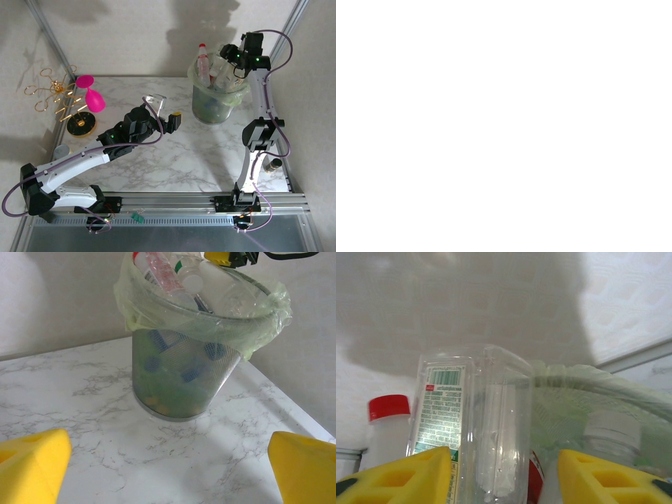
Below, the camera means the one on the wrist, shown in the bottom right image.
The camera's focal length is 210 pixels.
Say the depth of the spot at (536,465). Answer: 201 millimetres
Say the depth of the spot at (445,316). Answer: 268 millimetres
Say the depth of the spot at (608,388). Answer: 114 millimetres
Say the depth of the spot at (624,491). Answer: 58 millimetres
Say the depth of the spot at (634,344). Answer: 374 millimetres
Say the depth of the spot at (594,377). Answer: 118 millimetres
